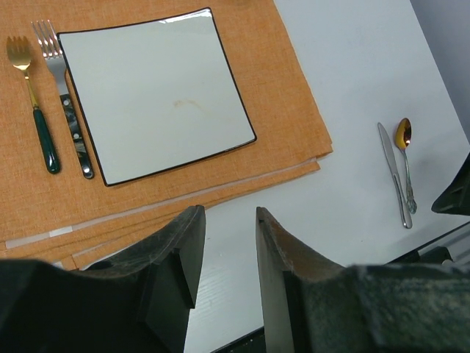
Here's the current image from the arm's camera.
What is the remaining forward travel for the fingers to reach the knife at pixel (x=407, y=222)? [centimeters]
About 17.1 centimeters.
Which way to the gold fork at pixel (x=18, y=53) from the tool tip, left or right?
Left, as far as I can tell.
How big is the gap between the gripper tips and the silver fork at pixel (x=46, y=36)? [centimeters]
40.1 centimeters away.
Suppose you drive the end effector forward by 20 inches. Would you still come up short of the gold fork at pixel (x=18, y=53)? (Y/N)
N
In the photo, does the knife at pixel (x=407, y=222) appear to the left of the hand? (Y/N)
N
